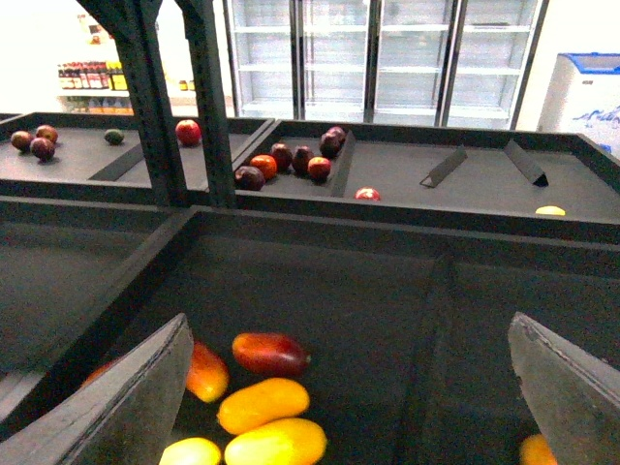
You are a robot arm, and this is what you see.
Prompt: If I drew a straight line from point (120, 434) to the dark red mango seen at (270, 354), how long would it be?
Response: Roughly 509 millimetres in a straight line.

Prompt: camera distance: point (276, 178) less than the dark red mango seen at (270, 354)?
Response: no

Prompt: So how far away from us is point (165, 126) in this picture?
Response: About 845 millimetres from the camera.

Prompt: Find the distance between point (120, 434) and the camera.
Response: Looks like 69 millimetres.

